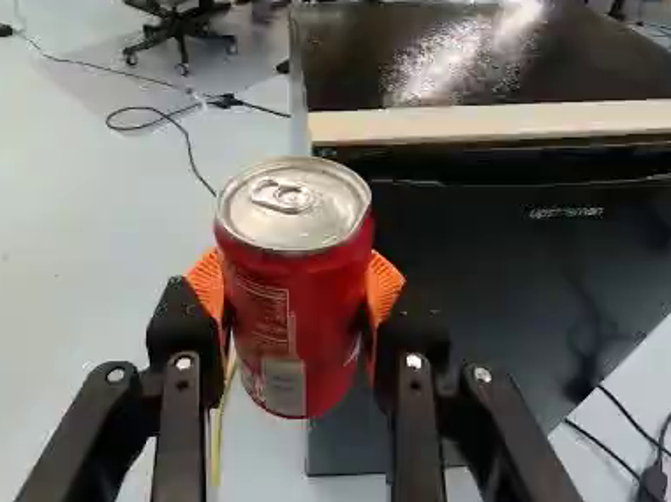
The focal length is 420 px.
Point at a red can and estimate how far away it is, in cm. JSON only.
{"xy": [293, 228], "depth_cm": 13.6}
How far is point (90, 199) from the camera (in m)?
1.483
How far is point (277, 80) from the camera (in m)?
2.218
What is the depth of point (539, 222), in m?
0.397
